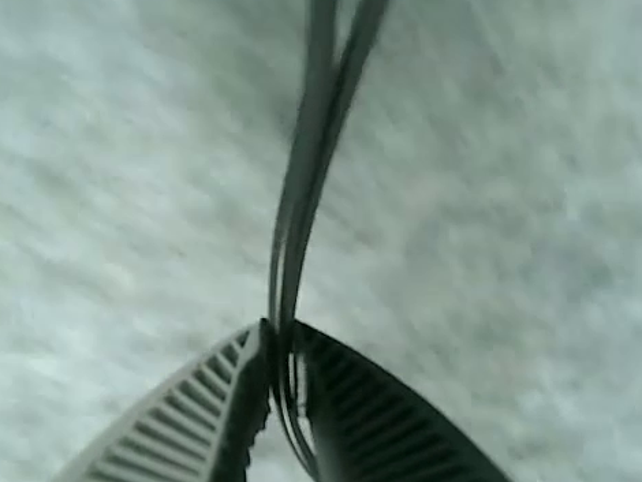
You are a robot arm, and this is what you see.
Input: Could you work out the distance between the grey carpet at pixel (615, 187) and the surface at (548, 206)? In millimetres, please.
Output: 17 millimetres
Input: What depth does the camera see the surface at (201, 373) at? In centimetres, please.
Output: 10.3 centimetres
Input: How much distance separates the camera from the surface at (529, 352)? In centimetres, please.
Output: 17.6 centimetres
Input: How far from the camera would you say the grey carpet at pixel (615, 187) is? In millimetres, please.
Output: 155 millimetres
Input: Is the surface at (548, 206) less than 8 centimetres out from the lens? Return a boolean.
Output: false
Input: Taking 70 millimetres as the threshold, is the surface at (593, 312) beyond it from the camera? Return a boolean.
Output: true
